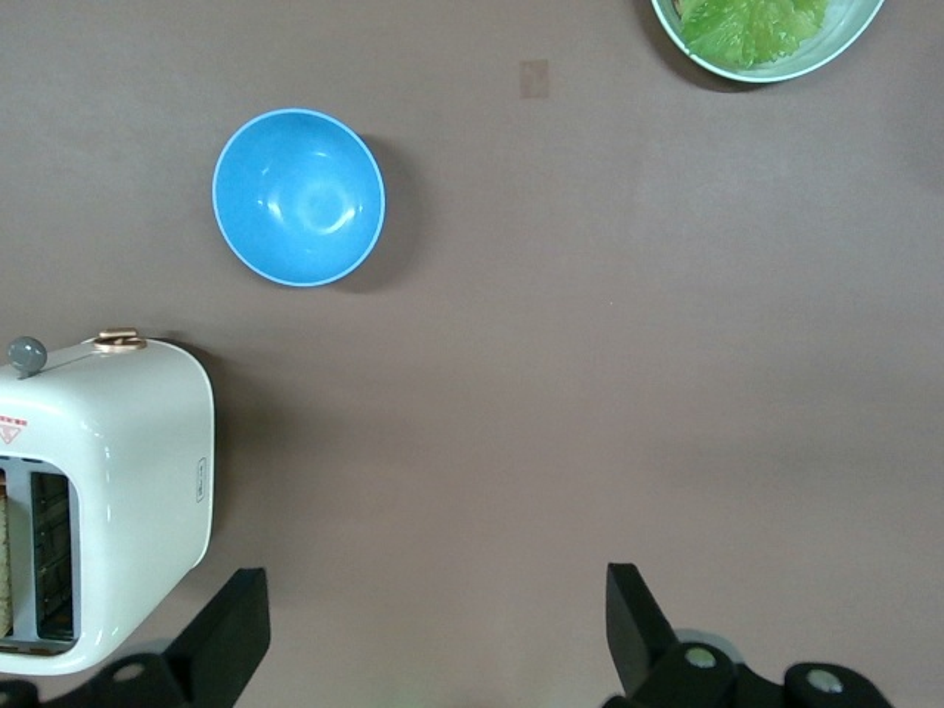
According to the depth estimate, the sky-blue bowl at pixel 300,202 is 48 cm from the camera.
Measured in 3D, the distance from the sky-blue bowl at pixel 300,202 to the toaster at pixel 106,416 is 22 cm.
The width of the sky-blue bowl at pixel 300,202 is 13 cm.
